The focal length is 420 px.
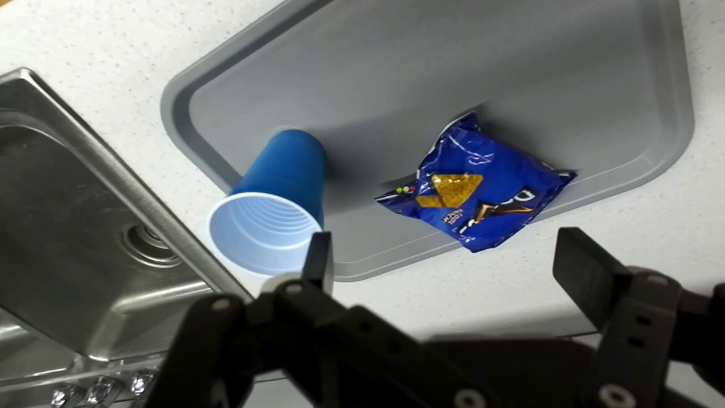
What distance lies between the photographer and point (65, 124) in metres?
0.40

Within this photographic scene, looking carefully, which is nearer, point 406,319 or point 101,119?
point 101,119

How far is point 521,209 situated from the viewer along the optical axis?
0.37 m

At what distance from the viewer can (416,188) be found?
0.37 meters

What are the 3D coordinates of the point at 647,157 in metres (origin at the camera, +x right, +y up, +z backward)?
(0.253, 0.041, -0.372)

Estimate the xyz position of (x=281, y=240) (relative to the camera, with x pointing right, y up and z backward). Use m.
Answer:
(-0.069, -0.030, -0.341)

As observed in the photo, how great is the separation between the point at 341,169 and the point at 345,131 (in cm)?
4.4

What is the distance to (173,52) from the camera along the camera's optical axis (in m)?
0.34

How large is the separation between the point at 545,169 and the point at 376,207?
16.6cm

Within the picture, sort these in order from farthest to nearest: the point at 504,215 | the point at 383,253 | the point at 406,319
the point at 406,319 > the point at 383,253 > the point at 504,215

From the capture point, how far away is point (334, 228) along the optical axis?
1.515 ft

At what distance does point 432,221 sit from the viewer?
399 mm

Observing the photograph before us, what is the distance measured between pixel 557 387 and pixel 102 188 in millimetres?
507

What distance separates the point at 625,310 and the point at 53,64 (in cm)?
44.3

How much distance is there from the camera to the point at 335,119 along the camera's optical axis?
0.37 m

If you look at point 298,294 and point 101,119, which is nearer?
point 298,294

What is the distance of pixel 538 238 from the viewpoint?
1.472 feet

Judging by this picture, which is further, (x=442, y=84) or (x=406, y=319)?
(x=406, y=319)

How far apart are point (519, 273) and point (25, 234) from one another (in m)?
0.63

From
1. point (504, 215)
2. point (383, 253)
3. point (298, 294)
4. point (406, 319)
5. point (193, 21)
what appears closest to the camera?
point (298, 294)

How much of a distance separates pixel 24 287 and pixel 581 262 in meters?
0.74

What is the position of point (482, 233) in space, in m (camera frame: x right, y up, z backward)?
(0.112, -0.028, -0.397)

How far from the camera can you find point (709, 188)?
0.39 meters
